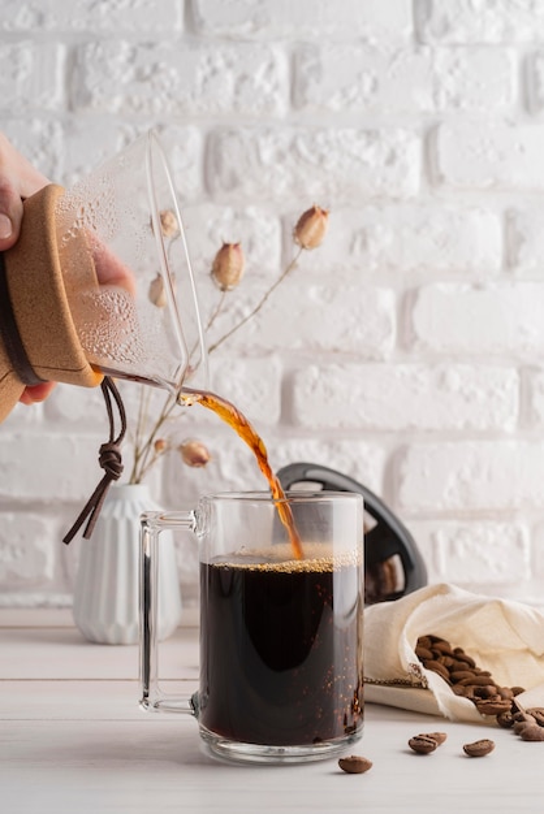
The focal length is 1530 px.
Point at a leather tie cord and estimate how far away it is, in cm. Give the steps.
Pixel: (104, 462)
Opposite edges: (86, 538), (111, 379)
Span in pixels = √((111 - 86)² + (538 - 379)²) = 161 px
Real span ≈ 8.3 cm
Depth = focal length · real span / span in pixels = 1530 · 8.3 / 161 = 78.9 cm
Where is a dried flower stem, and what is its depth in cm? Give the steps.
Pixel: (152, 438)
Opposite edges: (129, 480), (316, 207)
Span in pixels = √((316 - 129)² + (480 - 207)²) = 331 px
Real span ≈ 22.4 cm
Depth = focal length · real span / span in pixels = 1530 · 22.4 / 331 = 103.5 cm
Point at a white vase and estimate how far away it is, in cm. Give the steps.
Pixel: (121, 572)
Opposite edges: (117, 644), (126, 485)
Span in pixels = √((126 - 117)² + (644 - 485)²) = 159 px
Real span ≈ 10.4 cm
Depth = focal length · real span / span in pixels = 1530 · 10.4 / 159 = 100.1 cm
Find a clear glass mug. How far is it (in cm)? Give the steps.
Pixel: (268, 624)
Opposite edges: (260, 494), (276, 760)
Span in pixels = √((276 - 260)² + (760 - 494)²) = 266 px
Real span ≈ 12.5 cm
Depth = focal length · real span / span in pixels = 1530 · 12.5 / 266 = 71.9 cm
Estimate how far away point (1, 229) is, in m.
0.71
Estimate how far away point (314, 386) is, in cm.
113.5
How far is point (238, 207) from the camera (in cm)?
113.8
